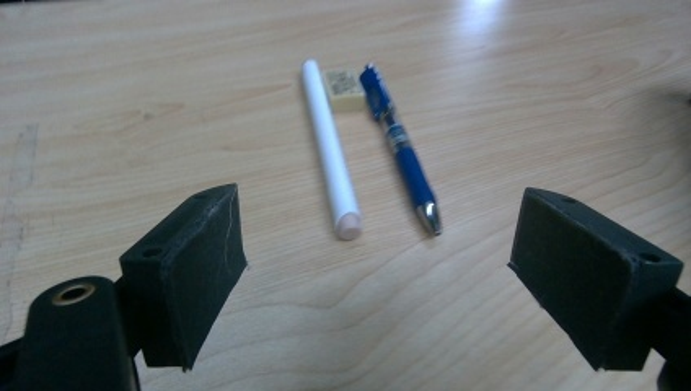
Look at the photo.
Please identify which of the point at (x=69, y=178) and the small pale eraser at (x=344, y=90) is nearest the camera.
The point at (x=69, y=178)

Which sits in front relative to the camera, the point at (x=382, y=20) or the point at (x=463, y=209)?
The point at (x=463, y=209)

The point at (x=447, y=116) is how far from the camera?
About 23.5 cm

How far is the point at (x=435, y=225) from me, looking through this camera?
About 16.6 cm

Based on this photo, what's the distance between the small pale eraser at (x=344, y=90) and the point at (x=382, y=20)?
About 14.5 cm

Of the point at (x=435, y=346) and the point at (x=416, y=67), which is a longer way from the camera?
The point at (x=416, y=67)

